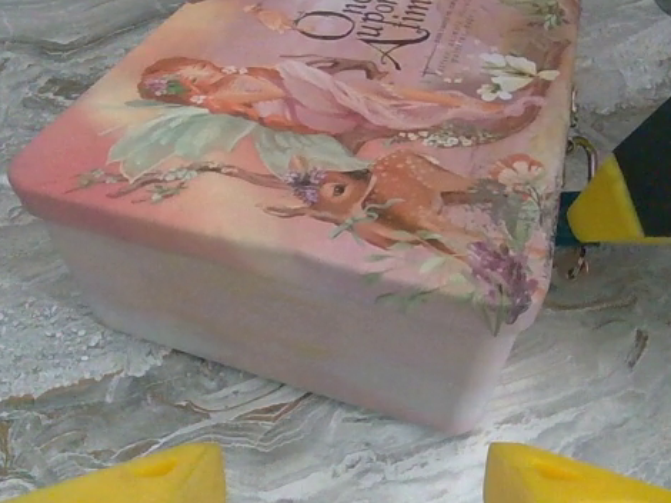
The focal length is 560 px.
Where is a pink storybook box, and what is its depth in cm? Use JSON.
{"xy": [300, 195], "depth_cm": 17.7}
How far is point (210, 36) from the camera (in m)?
0.237
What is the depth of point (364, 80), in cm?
21.9
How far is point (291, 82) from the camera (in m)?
0.217
